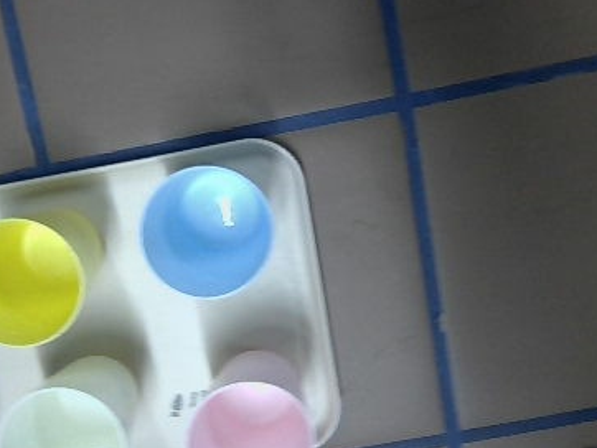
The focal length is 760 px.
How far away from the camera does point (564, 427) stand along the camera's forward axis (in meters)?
0.545

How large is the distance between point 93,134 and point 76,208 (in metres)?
0.051

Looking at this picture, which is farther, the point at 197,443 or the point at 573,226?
the point at 573,226

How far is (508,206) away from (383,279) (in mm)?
97

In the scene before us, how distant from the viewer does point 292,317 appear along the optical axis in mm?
524

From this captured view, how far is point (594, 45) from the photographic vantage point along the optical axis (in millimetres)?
497

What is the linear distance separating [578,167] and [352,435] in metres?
0.240

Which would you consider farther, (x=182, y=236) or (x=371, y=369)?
(x=371, y=369)

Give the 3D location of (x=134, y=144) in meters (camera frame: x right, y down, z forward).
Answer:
(-0.109, -0.053, 0.505)

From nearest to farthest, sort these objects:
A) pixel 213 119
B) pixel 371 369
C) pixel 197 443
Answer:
pixel 197 443 → pixel 213 119 → pixel 371 369

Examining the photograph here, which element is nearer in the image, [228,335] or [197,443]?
[197,443]

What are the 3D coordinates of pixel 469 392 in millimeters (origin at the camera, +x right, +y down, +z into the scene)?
(118, 117, 540)

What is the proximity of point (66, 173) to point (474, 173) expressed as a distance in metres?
0.271

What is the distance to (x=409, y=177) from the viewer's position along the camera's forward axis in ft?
1.678

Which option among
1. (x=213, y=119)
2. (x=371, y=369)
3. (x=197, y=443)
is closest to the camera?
(x=197, y=443)

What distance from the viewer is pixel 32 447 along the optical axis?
19.10 inches

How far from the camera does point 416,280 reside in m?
0.525

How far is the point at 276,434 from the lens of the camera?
0.509 meters

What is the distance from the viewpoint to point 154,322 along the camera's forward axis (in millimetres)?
527

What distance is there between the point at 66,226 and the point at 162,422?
0.163 metres

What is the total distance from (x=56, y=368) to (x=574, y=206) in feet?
1.215

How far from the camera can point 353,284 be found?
525mm

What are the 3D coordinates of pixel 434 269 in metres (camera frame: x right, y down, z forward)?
(0.092, 0.031, 0.523)
